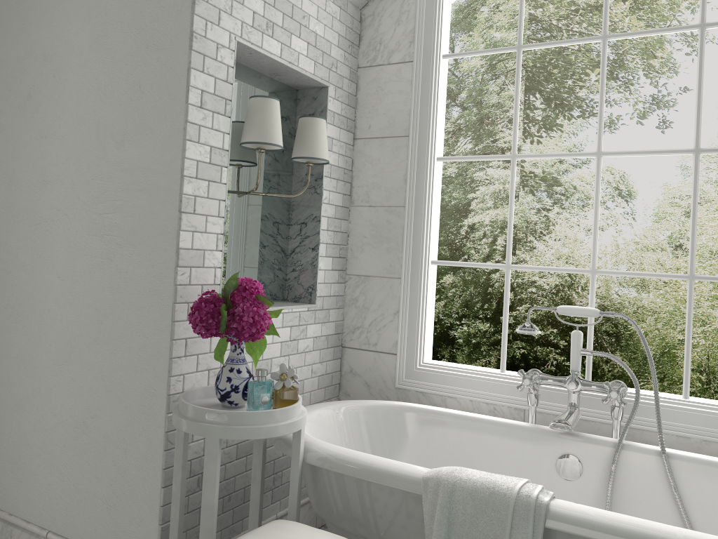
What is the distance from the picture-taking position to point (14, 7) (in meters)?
2.87

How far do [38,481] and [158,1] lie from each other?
2027 mm

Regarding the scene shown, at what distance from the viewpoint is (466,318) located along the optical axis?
8.29 metres

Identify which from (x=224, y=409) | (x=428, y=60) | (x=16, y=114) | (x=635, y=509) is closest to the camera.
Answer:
(x=224, y=409)

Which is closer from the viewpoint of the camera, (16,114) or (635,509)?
(635,509)

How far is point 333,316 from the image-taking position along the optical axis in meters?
3.23

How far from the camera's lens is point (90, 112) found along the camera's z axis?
2.56 m

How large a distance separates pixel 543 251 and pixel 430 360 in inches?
201

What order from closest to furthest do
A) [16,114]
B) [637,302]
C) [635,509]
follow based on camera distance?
[635,509]
[16,114]
[637,302]

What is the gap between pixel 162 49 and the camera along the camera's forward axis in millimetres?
2371

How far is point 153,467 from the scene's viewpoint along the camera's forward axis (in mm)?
2284

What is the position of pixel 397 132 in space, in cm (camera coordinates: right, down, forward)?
(20, -57, 321)

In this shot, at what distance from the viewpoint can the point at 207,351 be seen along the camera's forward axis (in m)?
2.43

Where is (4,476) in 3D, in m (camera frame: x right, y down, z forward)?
(-1.56, 1.03, 2.73)

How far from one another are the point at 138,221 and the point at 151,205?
9 centimetres

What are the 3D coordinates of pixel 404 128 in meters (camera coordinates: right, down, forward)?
(0.24, -0.59, 3.19)

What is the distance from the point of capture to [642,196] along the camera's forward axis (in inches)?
288

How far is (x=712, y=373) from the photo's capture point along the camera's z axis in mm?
6869

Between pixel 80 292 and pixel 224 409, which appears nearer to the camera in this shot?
pixel 224 409

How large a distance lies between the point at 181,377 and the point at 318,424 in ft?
2.03

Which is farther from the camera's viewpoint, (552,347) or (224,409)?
(552,347)

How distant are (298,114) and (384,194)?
1.99 feet

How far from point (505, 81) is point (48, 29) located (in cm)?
649
